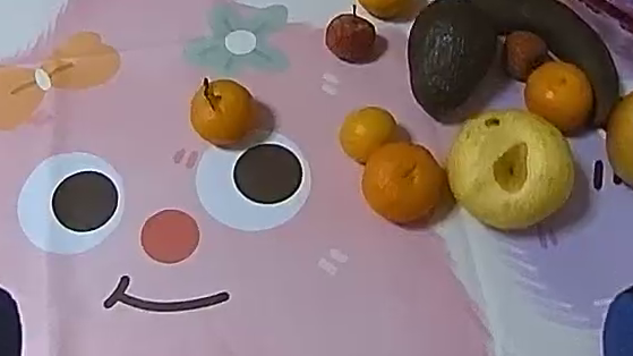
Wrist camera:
I need the width of the dark avocado seen at x=450, y=37. (Unit: meters) A rough figure will do. Digits only.
=> 0.06
